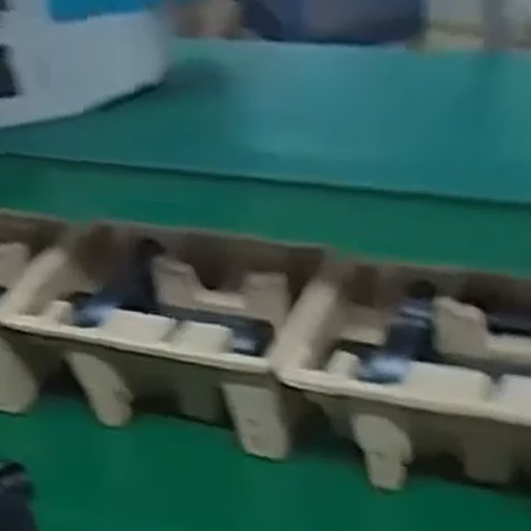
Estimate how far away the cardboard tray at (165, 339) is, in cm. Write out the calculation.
Endpoints: (6, 308), (279, 354)
Real size ≈ 21.6 cm
Apparent size = √((279 - 6)² + (354 - 308)²) = 277 px
Focal length ≈ 950 px
Depth = focal length · real size / apparent size = 950 · 21.6 / 277 = 74.1 cm
